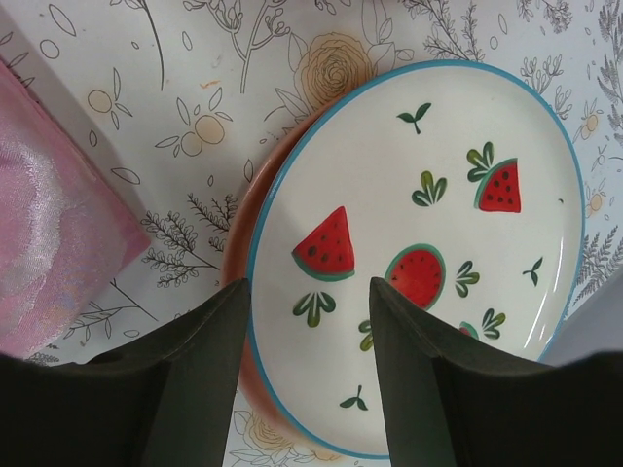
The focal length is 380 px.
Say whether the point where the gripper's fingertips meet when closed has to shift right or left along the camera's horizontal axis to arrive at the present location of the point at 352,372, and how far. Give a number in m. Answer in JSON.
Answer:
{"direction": "right", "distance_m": 0.023}

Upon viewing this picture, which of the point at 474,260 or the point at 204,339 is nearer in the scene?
the point at 204,339

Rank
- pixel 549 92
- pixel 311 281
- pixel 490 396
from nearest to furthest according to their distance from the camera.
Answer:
pixel 490 396 < pixel 311 281 < pixel 549 92

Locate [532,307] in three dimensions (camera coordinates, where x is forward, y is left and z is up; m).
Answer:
(0.239, -0.139, -0.044)

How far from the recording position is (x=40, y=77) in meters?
0.14

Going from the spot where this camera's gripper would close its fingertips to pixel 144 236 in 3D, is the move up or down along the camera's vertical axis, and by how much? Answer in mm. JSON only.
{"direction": "up", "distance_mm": 19}

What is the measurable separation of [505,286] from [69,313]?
0.22m

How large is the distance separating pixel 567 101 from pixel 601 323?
0.645 feet

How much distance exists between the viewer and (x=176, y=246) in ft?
0.56

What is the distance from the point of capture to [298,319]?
0.18 m

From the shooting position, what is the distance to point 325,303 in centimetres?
18.4

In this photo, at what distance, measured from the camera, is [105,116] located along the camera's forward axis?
0.485ft

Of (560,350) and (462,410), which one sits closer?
(462,410)

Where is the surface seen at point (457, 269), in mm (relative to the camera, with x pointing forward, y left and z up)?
(213, -81, -17)

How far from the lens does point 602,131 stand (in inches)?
10.21

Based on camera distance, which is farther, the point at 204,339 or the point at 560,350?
the point at 560,350

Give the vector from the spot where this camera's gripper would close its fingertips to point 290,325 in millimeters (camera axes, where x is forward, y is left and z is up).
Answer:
(28, 8, -21)

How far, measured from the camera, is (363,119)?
170 millimetres

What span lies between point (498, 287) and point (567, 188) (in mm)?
72

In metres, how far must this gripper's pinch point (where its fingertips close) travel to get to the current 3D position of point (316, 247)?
0.03

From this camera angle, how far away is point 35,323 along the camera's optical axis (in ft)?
0.44

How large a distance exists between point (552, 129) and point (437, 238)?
0.09m

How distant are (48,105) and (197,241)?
0.08 metres

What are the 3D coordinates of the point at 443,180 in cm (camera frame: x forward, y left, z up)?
(19.7, -6.8, 3.0)

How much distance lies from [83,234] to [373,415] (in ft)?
0.55

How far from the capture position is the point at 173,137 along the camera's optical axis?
6.26 inches

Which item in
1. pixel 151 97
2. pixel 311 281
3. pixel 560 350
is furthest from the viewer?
pixel 560 350
